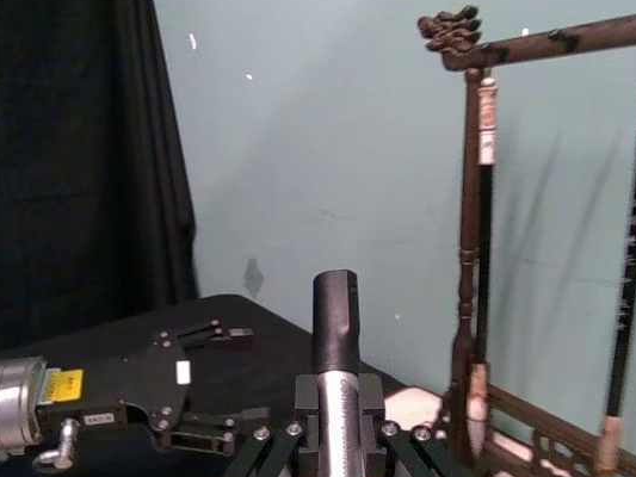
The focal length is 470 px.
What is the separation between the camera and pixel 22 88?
0.76 metres

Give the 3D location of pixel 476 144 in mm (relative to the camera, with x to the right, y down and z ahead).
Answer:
(97, -58, 288)

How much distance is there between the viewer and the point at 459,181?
44.7 cm

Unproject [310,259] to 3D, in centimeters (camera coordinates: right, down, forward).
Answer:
(-1.0, 2.9, 66.1)

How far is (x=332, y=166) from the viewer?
587mm

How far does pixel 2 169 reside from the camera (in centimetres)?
74.9

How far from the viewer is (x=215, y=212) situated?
85.7 centimetres

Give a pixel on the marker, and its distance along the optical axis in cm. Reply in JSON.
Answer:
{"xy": [338, 324], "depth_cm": 16.9}

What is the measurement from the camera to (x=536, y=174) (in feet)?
1.26

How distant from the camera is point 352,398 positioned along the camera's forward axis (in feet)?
0.51

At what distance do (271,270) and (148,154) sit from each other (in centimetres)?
32.7

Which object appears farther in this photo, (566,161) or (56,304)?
(56,304)

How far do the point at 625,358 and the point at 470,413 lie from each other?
0.12m

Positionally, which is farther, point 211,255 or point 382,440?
point 211,255

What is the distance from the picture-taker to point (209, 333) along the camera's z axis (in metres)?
0.38

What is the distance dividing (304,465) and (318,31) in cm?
52.3

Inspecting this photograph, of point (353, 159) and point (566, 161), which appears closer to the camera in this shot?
point (566, 161)

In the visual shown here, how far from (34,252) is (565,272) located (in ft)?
2.62
